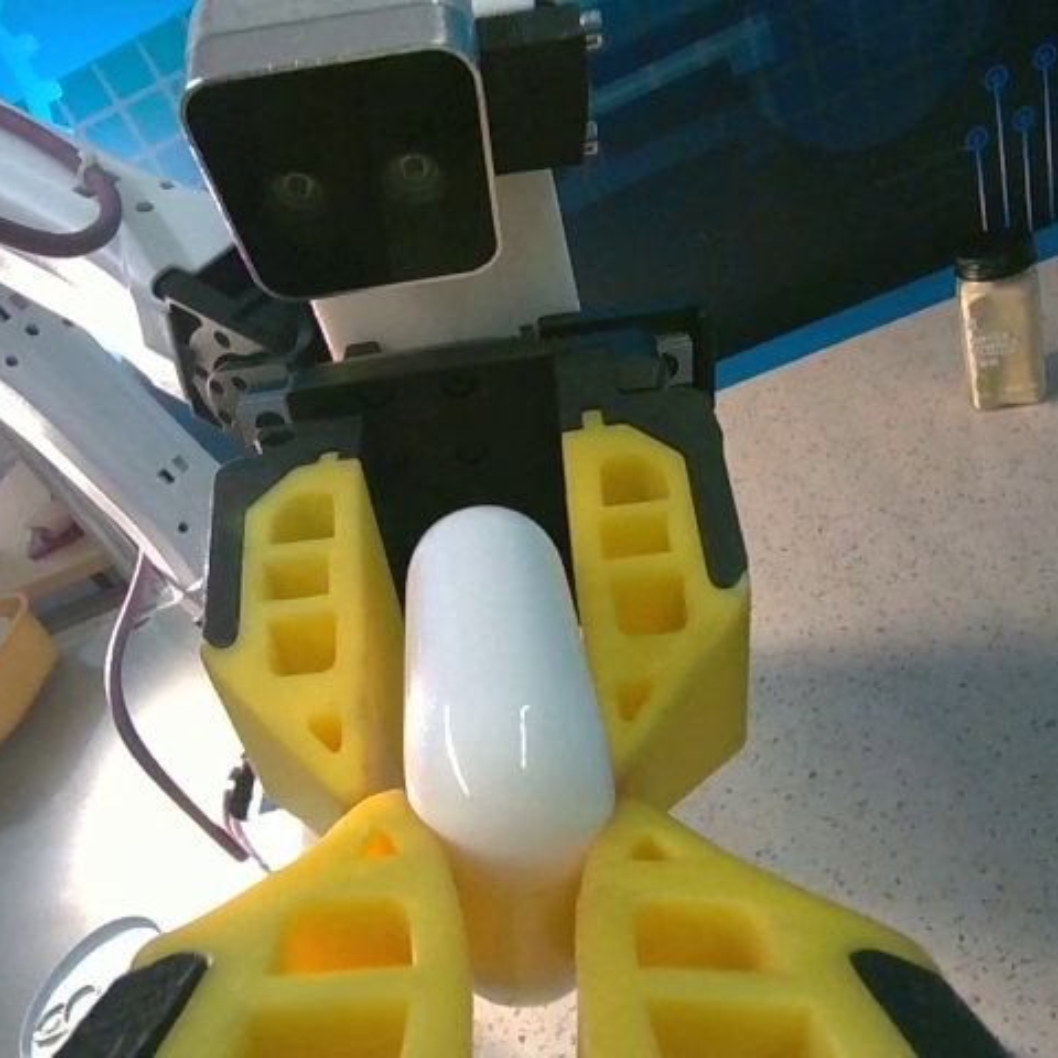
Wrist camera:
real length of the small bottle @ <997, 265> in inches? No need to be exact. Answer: Around 4 inches long.
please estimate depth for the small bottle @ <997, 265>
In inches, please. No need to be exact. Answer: It's roughly 20 inches from the lens.
